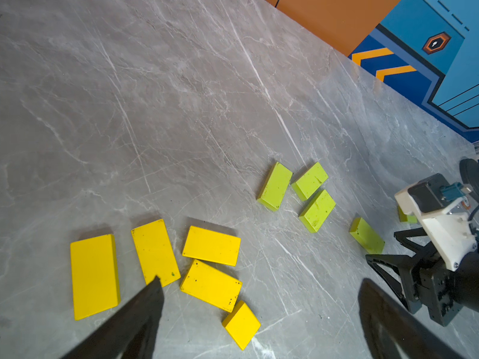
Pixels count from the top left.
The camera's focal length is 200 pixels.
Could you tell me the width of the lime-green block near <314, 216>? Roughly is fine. That'd be about 3 centimeters.
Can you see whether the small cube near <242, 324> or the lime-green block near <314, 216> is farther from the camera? The more distant is the lime-green block.
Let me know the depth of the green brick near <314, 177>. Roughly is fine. That's 31 centimeters.
